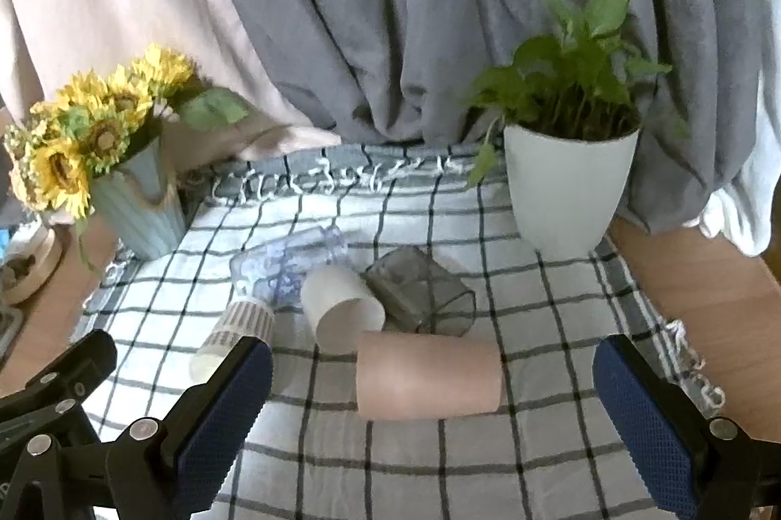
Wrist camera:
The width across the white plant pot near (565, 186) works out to 11.9 cm.
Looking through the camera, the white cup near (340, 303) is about 34.9 cm away.
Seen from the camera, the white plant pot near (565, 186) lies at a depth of 38.6 cm.
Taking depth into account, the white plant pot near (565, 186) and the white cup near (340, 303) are 23.1 cm apart.
